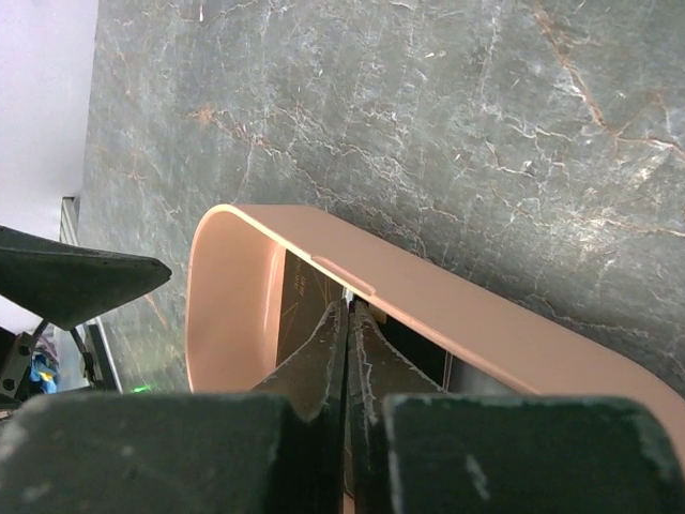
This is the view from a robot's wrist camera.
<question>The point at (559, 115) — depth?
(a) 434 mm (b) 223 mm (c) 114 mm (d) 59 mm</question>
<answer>c</answer>
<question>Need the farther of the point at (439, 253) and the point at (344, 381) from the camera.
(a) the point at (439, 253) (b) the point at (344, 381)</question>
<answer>a</answer>
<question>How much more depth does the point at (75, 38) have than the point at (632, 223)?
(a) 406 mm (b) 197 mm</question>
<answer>a</answer>
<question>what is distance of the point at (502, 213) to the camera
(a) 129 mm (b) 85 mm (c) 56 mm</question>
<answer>a</answer>
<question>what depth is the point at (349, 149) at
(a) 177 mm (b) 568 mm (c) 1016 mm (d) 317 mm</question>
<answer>a</answer>
